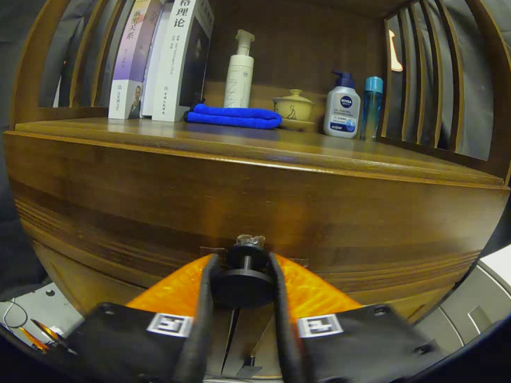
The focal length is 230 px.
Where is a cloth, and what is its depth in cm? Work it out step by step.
Pixel: (245, 117)
Edge pixels: (188, 112), (281, 120)
Span in the image = √((281 − 188)² + (120 − 112)²) = 93 px
True span ≈ 13.5 cm
Distance = focal length × true span / span in the image = 230 × 13.5 / 93 = 33.4 cm
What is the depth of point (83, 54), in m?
0.221
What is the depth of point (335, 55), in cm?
43.1
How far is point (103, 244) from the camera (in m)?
0.149
